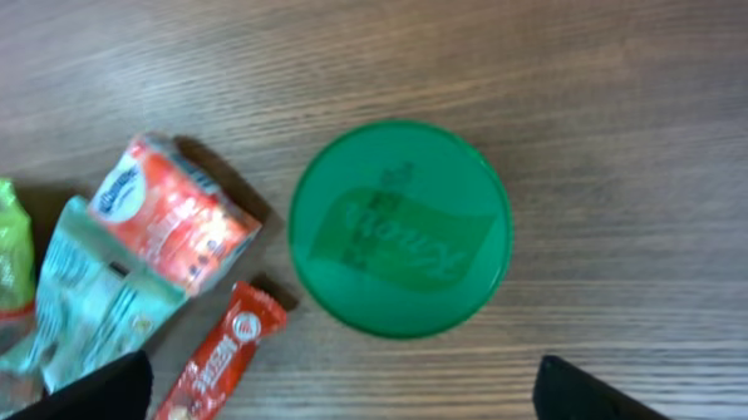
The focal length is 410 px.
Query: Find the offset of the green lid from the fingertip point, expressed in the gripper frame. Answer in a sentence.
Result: It's 1.6 centimetres right, 2.2 centimetres up and 3.0 centimetres forward.
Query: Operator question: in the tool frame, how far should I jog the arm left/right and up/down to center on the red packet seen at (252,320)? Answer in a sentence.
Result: The sideways and vertical offset from the gripper's axis to the red packet seen at (252,320) is 4.7 centimetres left and 6.1 centimetres down.
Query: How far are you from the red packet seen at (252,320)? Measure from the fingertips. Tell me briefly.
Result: About 12.5 centimetres.
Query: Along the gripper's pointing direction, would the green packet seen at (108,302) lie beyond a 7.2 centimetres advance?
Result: yes
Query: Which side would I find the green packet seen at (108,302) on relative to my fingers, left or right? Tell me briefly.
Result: Left, no doubt.
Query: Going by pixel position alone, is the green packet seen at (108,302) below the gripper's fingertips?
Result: No.
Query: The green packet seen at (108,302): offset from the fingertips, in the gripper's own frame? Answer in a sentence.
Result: The hand-frame displacement from the fingertips to the green packet seen at (108,302) is 12.0 centimetres left, 5.1 centimetres down and 9.9 centimetres forward.
